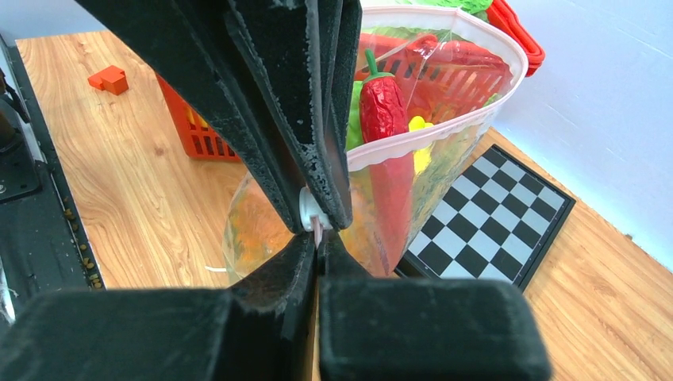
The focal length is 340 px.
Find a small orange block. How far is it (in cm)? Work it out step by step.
Pixel: (111, 78)
Edges: (97, 89), (125, 74)
Span in the image = √((125 - 97)² + (89 - 74)²) = 32 px
Actual span ≈ 5.0 cm
Distance = focal length · actual span / span in the image = 340 · 5.0 / 32 = 53.1 cm
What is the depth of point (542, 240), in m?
0.48
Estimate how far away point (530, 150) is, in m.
0.68
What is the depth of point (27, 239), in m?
0.38
